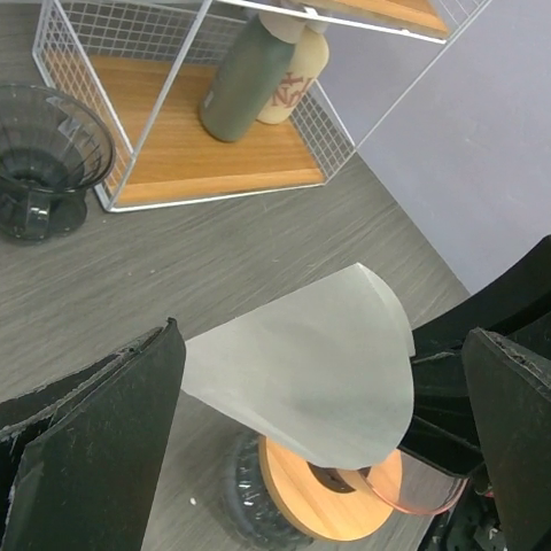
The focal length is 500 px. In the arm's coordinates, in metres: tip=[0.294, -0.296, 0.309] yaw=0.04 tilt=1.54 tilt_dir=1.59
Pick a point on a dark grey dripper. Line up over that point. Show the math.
Dark grey dripper: at (33, 161)
Spot straight below the gripper: (238, 405)
Gap right in the picture ~ -0.129 m
Gap up in the picture ~ 0.258 m
Picture right, in the arm's axes = (cos(yaw), sin(yaw)) = (cos(0.04), sin(0.04)) = (0.999, 0.040)
Picture up, in the arm's axes = (-sin(yaw), cos(yaw)) = (-0.040, 0.999)
Move = gap right * picture right + gap up * picture up = -0.129 * (0.999, 0.040) + 0.258 * (-0.040, 0.999) = (-0.139, 0.253) m
Goal = tip + move = (0.294, -0.296) + (-0.139, 0.253) = (0.155, -0.043) m
Length of the move = sqrt((-0.139)**2 + 0.253**2) = 0.289 m
Lined up already (within 0.02 m)? 0.289 >= 0.02, so no
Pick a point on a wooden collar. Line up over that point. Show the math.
Wooden collar: at (332, 506)
Spot straight below the gripper: (238, 405)
Gap right in the picture ~ 0.132 m
Gap up in the picture ~ 0.005 m (as if seen from straight overhead; perspective puts the point's pixel below the landing spot)
Picture right, in the arm's axes = (cos(yaw), sin(yaw)) = (cos(0.04), sin(0.04)) = (0.999, 0.040)
Picture up, in the arm's axes = (-sin(yaw), cos(yaw)) = (-0.040, 0.999)
Move = gap right * picture right + gap up * picture up = 0.132 * (0.999, 0.040) + 0.005 * (-0.040, 0.999) = (0.132, 0.010) m
Goal = tip + move = (0.294, -0.296) + (0.132, 0.010) = (0.426, -0.286) m
Length of the move = sqrt(0.132**2 + 0.010**2) = 0.132 m
Lined up already (within 0.02 m)? 0.132 >= 0.02, so no
